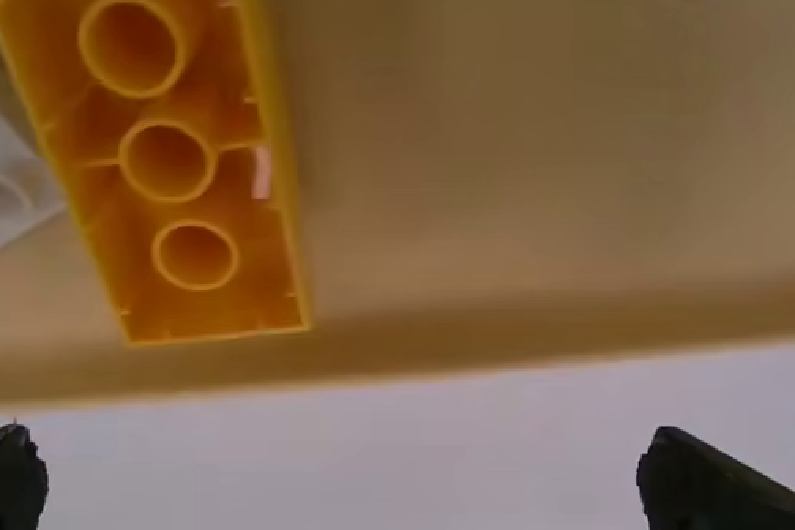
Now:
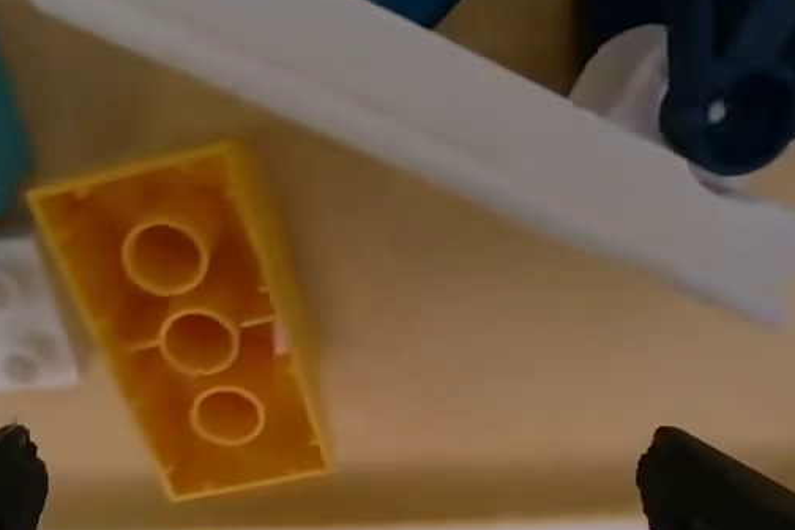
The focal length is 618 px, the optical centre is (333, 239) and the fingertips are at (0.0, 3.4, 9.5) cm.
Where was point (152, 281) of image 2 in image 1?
[114, 78]
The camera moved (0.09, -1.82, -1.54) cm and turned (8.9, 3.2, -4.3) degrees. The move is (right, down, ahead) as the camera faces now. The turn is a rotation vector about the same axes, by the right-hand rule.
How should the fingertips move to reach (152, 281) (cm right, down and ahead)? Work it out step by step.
In image 1: (114, 78)
Lens distortion: small
Corrected for the turn = (114, 78) rotated by (-8.9, -3.2, 4.3) degrees = (91, 158)
Parallax in y = 158 − 281 = -123 px
Pixels from centre = 158 − 239 = -81 px
Depth = (focal length × move down − pixels from centre × move ahead) ÷ parallax = (618 × (-1.82) − (-81) × (-1.54)) ÷ (-123) = (-1124.76 − 124.74) ÷ (-123) = -1249.5 ÷ (-123) = 10.2 cm
Right of the camera = (x − centre x) × depth ÷ focal length = (152 − 333) × 10.2 ÷ 618 = -3.0 cm
Down from the camera = (y − centre y) × depth ÷ focal length = (281 − 239) × 10.2 ÷ 618 = 0.7 cm
Offset = (right, down, depth) − fingertips = (-3.0, 0.7, 10.2) − (0.0, 3.4, 9.5) = (-3.0, -2.7, 0.7) cm
If I closed now, would that point be between the fingertips? no
